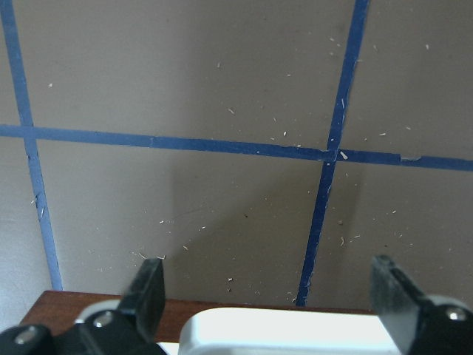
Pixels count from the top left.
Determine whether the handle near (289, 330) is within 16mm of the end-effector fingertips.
no
